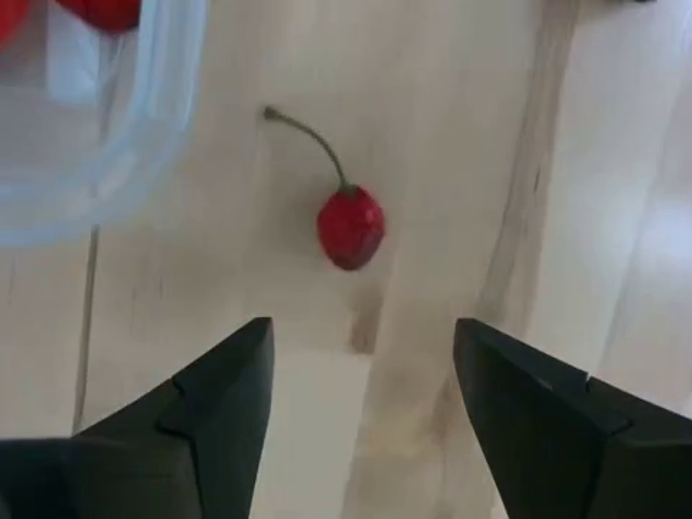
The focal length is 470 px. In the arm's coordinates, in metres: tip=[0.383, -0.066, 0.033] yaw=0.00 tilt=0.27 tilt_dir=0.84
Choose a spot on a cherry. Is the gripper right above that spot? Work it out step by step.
Cherry: at (348, 227)
Going straight down, the gripper lands at: (344, 303)
Gap right in the picture ≈ -0.001 m
Gap up in the picture ≈ 0.024 m
Picture right, in the arm's axes = (cos(yaw), sin(yaw)) = (cos(0.00), sin(0.00)) = (1.000, 0.000)
Picture up, in the arm's axes = (-sin(yaw), cos(yaw)) = (0.000, 1.000)
Move = gap right * picture right + gap up * picture up = -0.001 * (1.000, 0.000) + 0.024 * (0.000, 1.000) = (-0.001, 0.024) m
Goal = tip + move = (0.383, -0.066) + (-0.001, 0.024) = (0.382, -0.042) m
Length of the move = sqrt((-0.001)^2 + 0.024^2) = 0.024 m
Lined up (within 0.02 m)? 0.024 >= 0.02, so no
